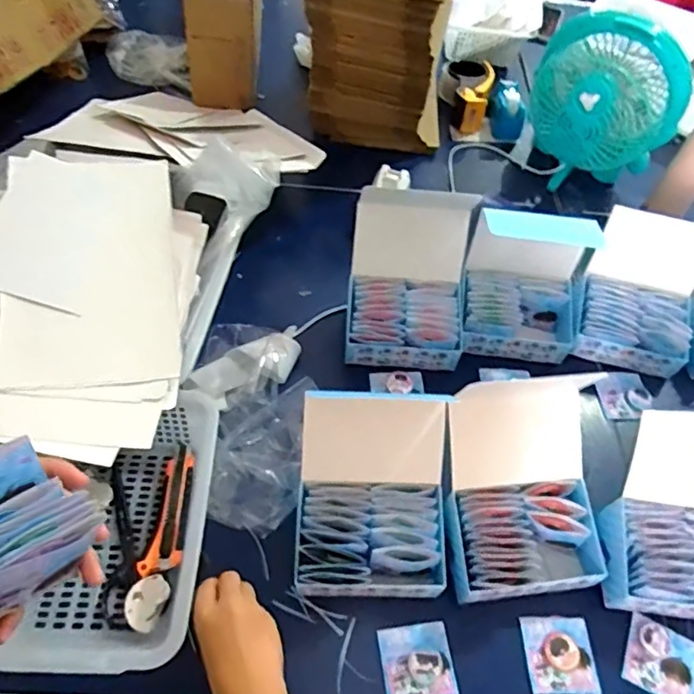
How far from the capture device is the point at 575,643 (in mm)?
586

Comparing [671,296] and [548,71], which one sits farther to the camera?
[548,71]

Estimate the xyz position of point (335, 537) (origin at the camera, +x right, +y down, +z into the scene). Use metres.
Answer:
(-0.011, 0.187, 0.568)

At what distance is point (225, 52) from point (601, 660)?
102.1 centimetres

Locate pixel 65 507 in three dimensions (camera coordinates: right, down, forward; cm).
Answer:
(-15.2, 8.7, 31.2)

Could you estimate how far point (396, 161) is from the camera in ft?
3.445

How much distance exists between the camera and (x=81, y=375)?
1.889ft

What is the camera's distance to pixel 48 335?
58.6 centimetres

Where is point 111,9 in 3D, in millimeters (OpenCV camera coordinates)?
(-449, -643, 1101)

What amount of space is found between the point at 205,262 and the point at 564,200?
649 millimetres

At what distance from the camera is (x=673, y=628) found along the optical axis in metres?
0.610

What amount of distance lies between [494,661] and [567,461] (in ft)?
0.708

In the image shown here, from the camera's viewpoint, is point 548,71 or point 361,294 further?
point 548,71

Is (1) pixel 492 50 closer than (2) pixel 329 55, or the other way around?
(2) pixel 329 55

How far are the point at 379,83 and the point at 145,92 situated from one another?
45.4 cm

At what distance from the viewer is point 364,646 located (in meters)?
0.570

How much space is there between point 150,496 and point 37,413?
15.5 cm

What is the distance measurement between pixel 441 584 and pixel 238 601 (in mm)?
198

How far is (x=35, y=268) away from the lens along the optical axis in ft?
1.990

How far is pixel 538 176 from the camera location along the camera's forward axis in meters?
1.004

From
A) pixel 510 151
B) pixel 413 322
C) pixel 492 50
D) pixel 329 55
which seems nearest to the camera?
pixel 413 322

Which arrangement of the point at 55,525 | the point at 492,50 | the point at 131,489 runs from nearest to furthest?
1. the point at 55,525
2. the point at 131,489
3. the point at 492,50

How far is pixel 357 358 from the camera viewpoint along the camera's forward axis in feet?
2.466
